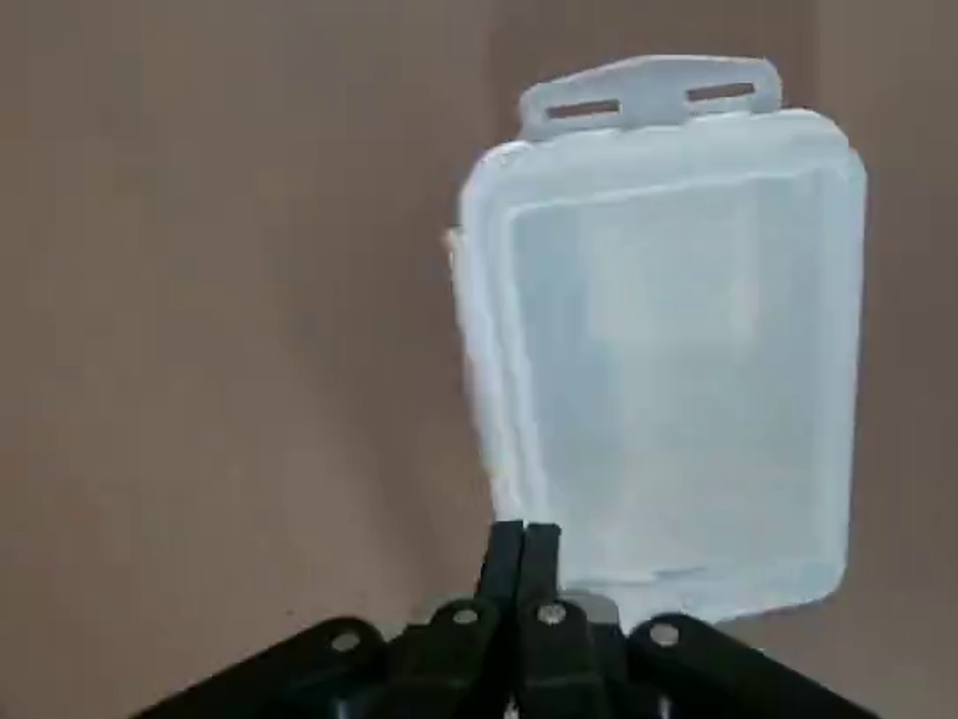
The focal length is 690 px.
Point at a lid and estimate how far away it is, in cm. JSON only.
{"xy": [658, 248], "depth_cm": 27.0}
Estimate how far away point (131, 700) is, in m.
0.525
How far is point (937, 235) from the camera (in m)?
0.386
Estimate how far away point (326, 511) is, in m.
0.462
